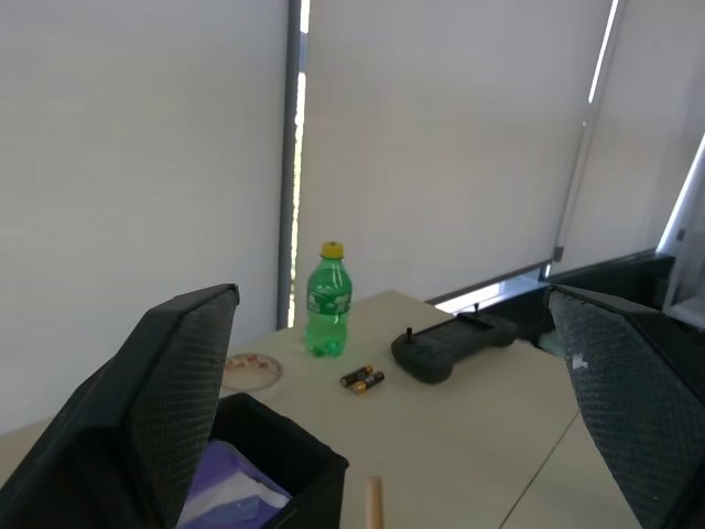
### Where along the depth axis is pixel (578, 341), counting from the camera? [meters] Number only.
0.089

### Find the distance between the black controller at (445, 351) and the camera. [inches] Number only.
23.5

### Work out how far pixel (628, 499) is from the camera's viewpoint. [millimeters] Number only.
74

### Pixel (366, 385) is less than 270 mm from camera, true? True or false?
False

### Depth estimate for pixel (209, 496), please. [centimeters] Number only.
30.8

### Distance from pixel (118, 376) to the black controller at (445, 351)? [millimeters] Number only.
568

